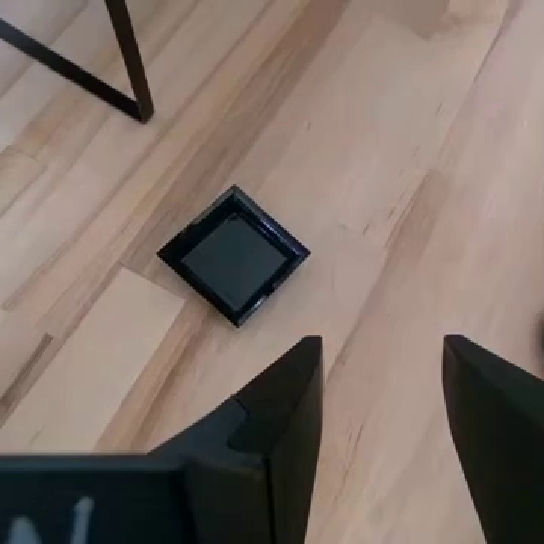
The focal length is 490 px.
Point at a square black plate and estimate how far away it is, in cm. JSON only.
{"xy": [236, 254], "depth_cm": 29.0}
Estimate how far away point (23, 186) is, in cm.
28.0
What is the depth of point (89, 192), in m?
0.288
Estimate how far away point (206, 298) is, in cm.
27.8
